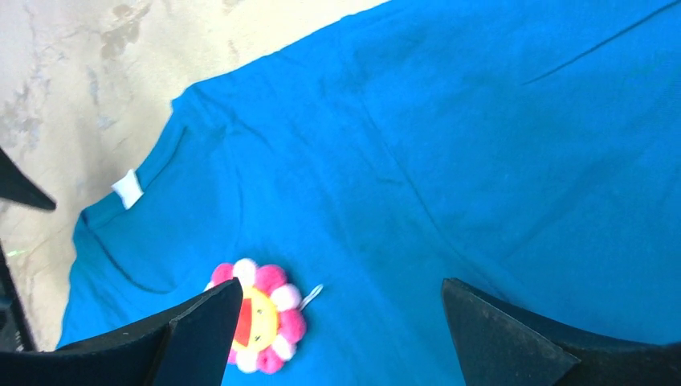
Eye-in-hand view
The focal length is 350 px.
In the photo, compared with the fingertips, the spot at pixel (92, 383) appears lower.
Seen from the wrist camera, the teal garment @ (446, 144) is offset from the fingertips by 5.1 cm to the right.
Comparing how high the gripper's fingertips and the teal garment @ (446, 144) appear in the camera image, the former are lower.
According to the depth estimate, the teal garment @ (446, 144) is 16.8 cm from the camera.
